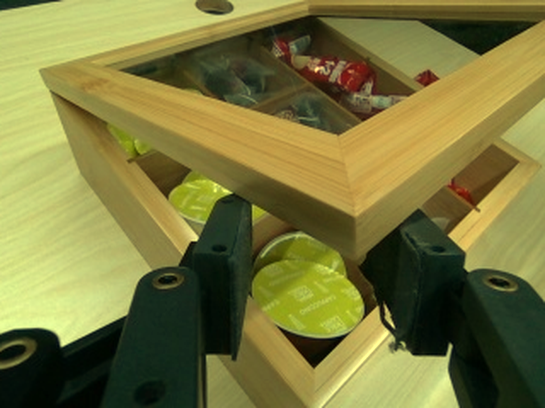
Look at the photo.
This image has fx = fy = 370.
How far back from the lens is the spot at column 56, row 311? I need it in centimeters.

21.6

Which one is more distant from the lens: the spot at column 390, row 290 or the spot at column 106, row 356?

spot at column 390, row 290

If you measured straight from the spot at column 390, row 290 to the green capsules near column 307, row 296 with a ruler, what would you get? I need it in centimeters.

8.5

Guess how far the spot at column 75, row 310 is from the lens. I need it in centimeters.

21.8

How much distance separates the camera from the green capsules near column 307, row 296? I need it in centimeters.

17.0

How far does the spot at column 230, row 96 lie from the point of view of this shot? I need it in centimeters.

24.9

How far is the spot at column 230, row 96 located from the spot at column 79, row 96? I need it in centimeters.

9.4

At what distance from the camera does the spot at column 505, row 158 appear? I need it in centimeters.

25.0

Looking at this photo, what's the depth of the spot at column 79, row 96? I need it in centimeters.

18.9

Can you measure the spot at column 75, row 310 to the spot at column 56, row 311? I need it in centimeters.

1.0

